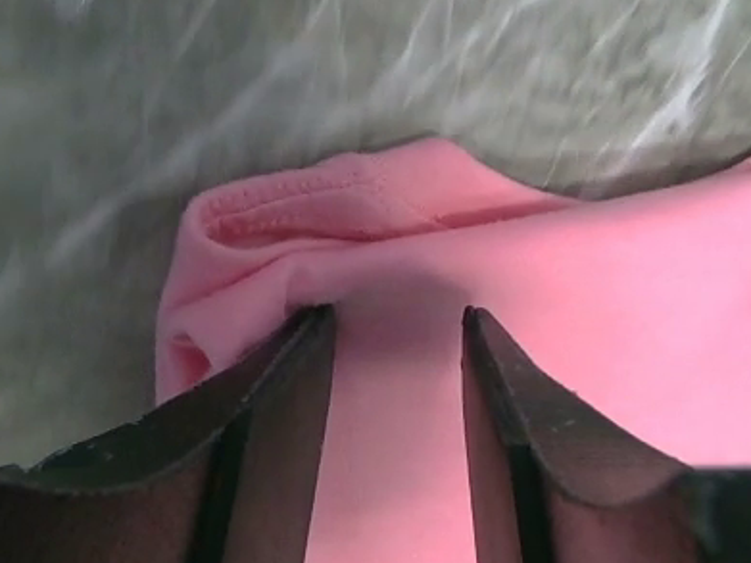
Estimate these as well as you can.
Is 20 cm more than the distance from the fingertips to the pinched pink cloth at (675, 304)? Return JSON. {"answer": true}
